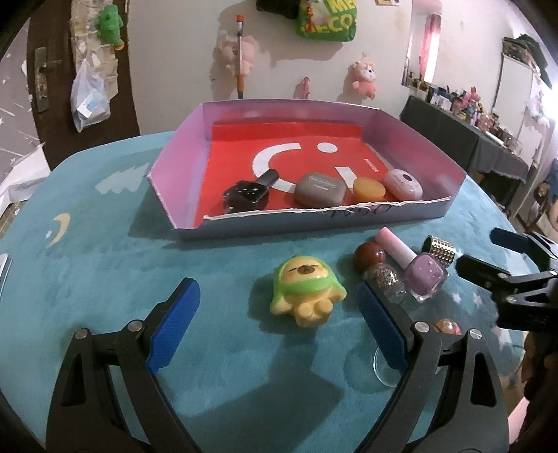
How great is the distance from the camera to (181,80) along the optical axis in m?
0.967

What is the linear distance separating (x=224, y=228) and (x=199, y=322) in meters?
0.073

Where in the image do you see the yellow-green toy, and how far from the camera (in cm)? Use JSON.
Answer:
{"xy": [307, 292], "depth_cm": 11.6}

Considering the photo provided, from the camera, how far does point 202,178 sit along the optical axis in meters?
0.246

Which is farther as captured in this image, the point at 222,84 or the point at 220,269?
the point at 222,84

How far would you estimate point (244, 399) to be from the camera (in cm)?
9.4

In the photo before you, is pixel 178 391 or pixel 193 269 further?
pixel 193 269

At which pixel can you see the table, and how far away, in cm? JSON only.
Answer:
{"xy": [104, 278], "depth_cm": 14.0}

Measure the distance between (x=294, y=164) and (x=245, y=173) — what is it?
0.221ft

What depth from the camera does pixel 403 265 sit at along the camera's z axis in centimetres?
15.8

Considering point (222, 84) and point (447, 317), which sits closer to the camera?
point (447, 317)

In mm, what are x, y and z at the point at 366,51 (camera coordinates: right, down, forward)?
(552, -1057, 929)

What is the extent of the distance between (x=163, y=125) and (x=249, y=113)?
3.852 feet

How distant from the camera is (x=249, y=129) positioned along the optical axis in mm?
314

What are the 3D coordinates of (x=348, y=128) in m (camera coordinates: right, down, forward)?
(0.124, -0.164, 0.335)

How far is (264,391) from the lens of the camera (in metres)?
0.099

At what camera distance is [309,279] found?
12.1 cm

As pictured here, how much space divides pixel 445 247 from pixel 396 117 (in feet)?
5.032

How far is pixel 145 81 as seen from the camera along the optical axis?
910 mm
